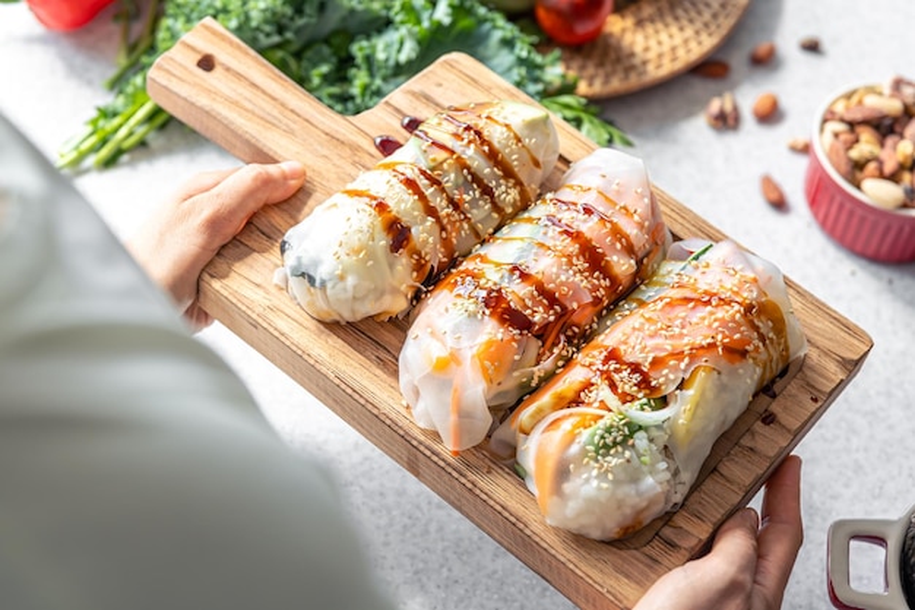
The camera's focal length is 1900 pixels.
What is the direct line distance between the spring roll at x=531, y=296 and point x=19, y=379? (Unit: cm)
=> 27.4
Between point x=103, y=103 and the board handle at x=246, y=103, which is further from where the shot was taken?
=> point x=103, y=103
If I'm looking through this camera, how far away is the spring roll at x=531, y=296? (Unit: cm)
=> 64.7
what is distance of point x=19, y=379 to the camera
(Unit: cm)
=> 40.0
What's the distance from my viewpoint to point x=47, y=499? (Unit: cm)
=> 40.0
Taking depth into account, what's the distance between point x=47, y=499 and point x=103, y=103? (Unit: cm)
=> 49.0
